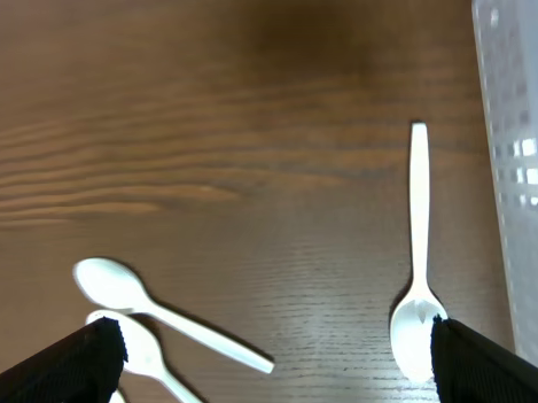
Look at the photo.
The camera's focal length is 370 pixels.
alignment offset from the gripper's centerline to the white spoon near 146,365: Left 0.096 meters, then down 0.160 meters
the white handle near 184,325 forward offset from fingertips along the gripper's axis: 0.137 meters
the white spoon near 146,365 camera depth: 0.282 meters
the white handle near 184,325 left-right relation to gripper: Left
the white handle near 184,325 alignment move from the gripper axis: Left 0.065 meters, then down 0.126 meters
